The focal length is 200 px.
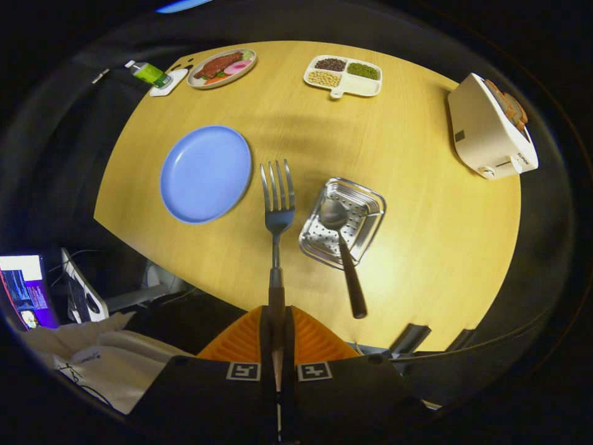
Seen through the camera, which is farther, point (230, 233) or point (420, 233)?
point (230, 233)

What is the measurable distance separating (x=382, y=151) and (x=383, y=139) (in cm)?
2.9

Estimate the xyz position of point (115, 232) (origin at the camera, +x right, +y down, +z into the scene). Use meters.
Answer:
(-0.522, 0.025, 0.414)

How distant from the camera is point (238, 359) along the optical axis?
0.069 metres

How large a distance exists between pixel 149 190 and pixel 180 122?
20.7 cm

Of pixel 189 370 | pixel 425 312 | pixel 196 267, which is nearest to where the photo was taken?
pixel 189 370

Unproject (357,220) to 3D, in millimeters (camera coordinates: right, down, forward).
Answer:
(86, -3, 276)

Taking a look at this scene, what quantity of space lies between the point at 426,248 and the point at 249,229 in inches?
11.79

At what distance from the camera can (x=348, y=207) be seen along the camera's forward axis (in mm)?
280

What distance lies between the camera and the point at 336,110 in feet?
1.025

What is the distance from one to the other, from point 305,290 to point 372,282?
11.0 cm

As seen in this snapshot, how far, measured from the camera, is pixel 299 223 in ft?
1.048

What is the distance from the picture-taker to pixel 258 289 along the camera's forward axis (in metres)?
0.329

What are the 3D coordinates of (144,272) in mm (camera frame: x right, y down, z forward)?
(-1123, 421, 1147)

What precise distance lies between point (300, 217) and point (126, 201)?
0.473 m

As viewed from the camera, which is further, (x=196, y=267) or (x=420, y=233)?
(x=196, y=267)

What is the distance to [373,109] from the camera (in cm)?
29.9

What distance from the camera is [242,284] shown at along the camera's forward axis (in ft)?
1.100

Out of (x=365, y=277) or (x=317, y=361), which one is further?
(x=365, y=277)

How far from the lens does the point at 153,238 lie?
38.1 cm

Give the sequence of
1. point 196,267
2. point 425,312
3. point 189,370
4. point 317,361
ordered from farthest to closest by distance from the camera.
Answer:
1. point 196,267
2. point 425,312
3. point 317,361
4. point 189,370

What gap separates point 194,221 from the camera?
0.333 metres

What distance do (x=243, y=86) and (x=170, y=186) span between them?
0.308m
